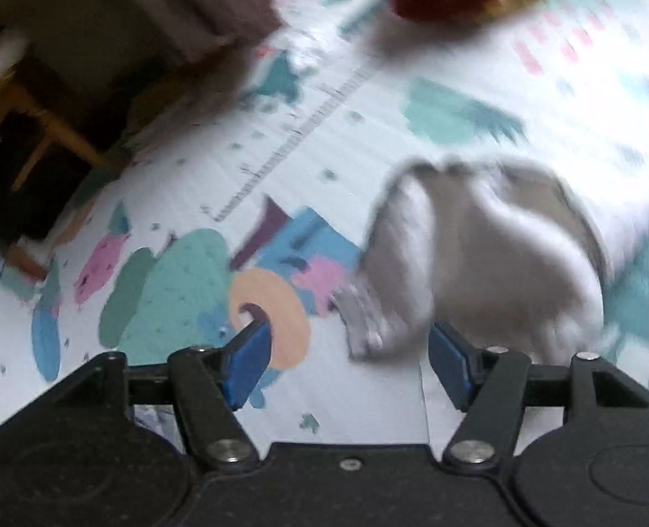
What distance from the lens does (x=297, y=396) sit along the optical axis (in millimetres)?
454

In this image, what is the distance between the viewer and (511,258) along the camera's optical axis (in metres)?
0.310

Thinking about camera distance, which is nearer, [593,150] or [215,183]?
[593,150]

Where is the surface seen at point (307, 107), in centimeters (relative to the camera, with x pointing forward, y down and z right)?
(68.4, -27.3, -3.2)

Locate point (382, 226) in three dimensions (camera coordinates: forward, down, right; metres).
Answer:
(0.410, -0.037, 0.058)

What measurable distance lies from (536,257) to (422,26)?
1.808ft

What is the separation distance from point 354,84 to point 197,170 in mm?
346

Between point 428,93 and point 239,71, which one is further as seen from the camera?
point 239,71

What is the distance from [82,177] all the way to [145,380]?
1308mm

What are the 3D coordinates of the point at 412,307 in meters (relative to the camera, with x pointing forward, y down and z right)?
(0.387, 0.043, 0.084)

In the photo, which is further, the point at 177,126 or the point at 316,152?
the point at 177,126

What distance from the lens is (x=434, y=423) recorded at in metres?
0.367

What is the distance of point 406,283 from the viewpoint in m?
0.389

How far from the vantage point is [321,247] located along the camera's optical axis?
20.87 inches

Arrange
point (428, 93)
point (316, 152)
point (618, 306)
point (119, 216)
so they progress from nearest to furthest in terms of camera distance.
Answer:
point (618, 306), point (428, 93), point (316, 152), point (119, 216)

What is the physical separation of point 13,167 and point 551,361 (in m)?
1.155

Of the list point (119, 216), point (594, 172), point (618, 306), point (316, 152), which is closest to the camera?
point (618, 306)

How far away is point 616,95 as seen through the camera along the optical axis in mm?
402

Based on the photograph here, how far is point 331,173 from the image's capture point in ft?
1.900

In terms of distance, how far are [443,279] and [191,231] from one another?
1.527 ft

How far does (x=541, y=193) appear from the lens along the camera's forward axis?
11.77 inches

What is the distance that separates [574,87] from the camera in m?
0.439

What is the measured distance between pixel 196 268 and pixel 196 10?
24.69 inches
